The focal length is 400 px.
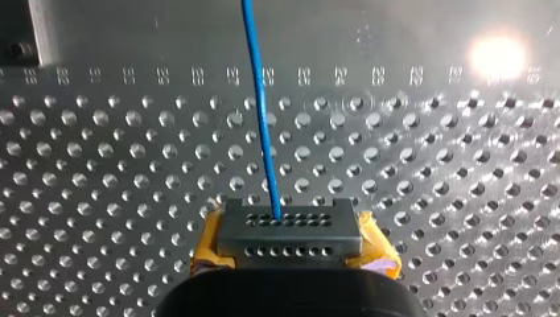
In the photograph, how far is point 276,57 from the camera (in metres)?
0.217

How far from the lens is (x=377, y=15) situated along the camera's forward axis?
206 mm

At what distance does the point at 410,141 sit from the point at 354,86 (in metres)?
0.045

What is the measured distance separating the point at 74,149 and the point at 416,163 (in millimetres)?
205

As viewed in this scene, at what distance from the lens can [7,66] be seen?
226 mm

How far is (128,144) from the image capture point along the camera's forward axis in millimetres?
241

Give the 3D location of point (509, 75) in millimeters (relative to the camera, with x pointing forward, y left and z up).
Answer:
(210, -119, 49)

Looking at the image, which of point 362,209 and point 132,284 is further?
point 132,284

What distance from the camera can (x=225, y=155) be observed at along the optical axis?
23.7cm

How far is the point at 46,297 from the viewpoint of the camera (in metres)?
0.282

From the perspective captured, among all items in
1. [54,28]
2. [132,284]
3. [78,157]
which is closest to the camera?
[54,28]

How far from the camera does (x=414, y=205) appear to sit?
23.7cm

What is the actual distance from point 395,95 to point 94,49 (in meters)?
0.170

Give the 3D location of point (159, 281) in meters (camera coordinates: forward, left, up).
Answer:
(0.270, 0.083, -0.076)

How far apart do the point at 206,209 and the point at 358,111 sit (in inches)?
4.36

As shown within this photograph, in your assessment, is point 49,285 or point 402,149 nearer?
point 402,149

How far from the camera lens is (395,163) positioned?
0.229 meters

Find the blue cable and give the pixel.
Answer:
(262, 119)

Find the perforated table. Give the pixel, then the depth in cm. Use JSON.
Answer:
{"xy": [428, 198], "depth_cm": 23.5}
